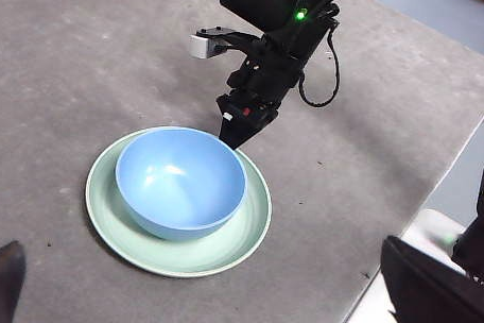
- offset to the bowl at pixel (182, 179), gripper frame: left by 28 mm / down by 169 mm / forward by 397 mm
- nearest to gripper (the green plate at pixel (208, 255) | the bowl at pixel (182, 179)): green plate
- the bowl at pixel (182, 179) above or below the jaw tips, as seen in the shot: above
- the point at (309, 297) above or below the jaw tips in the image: below
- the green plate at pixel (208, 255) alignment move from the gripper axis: right by 2 mm / down by 212 mm
